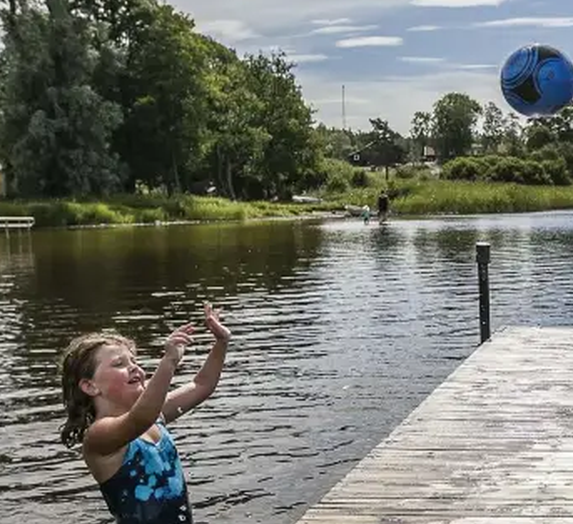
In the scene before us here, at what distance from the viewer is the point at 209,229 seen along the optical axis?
61.0 meters

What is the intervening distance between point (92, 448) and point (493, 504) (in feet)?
8.12

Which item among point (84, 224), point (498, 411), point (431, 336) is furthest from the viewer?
point (84, 224)

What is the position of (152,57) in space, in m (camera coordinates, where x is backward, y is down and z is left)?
(-76.71, -15.02, 9.80)

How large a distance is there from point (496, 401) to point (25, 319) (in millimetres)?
14244

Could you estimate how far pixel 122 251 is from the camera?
42.3 m

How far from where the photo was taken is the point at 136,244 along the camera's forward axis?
46.5m

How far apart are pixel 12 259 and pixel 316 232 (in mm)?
21592

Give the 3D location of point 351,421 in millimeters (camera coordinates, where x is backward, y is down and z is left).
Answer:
(-12146, 1876, -767)

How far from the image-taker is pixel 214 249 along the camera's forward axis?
4280 centimetres

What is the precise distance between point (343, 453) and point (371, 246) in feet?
110

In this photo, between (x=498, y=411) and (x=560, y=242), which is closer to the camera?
(x=498, y=411)

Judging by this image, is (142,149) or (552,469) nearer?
(552,469)

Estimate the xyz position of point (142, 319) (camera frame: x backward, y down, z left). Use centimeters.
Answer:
(-2081, 116, 287)

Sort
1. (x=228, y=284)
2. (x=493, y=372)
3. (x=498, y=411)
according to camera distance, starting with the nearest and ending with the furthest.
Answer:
1. (x=498, y=411)
2. (x=493, y=372)
3. (x=228, y=284)

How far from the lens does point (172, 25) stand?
77.9 m

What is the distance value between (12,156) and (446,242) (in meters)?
35.6

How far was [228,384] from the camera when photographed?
569 inches

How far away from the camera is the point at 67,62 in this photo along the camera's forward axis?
68.6m

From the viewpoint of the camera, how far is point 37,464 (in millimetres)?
10574

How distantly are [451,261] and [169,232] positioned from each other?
2563 cm

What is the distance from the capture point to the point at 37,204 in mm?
64314
